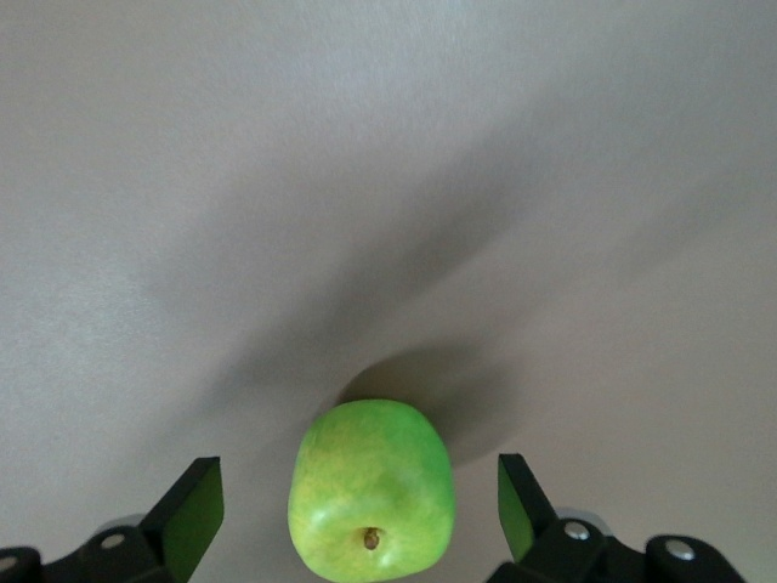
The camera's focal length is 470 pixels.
My fingers need to get to the apple at 372,491. Left or right, up or down, forward or back, by how much each (centimetres)? Just the number. Use signs: + is right and down and forward. -> +0.3, +2.7, +3.0
